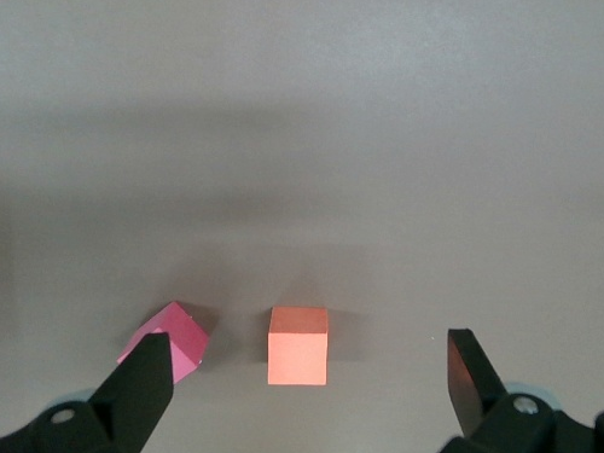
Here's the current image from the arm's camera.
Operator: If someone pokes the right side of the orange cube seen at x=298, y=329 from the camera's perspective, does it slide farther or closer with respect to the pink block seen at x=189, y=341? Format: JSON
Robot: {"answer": "closer"}
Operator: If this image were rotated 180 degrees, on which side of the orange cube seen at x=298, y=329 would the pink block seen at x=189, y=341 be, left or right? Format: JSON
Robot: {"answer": "right"}
